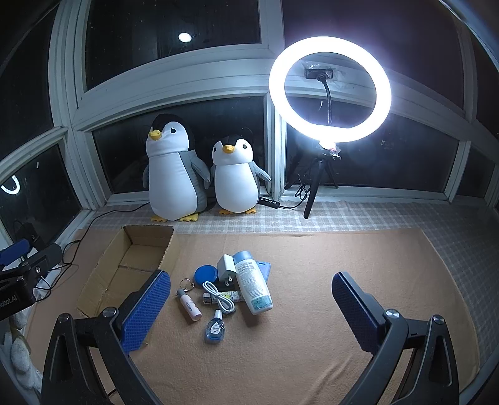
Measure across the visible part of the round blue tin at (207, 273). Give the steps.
Actual size: about 5.1 cm
Edge pixels: (193, 278), (217, 270)
Apparent size = sqrt((217 - 193)^2 + (278 - 270)^2) = 25 px
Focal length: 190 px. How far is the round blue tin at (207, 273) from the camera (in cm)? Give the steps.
Distance from the camera = focal length * actual size / apparent size = 190 * 5.1 / 25 = 38.8 cm
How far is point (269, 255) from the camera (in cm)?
42.1
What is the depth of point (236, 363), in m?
0.237
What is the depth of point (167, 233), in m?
0.424
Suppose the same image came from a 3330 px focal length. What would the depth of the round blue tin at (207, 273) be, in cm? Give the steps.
Distance from the camera = focal length * actual size / apparent size = 3330 * 5.1 / 25 = 679.3 cm
